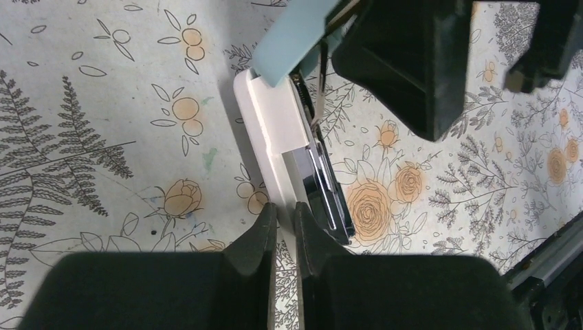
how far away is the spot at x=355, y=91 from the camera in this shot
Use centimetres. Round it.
19
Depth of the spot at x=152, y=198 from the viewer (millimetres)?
138
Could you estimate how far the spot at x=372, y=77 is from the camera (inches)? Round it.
6
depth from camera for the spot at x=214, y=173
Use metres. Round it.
0.15
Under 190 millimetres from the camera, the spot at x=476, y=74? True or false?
False.
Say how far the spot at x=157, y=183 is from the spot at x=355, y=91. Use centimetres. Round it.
13
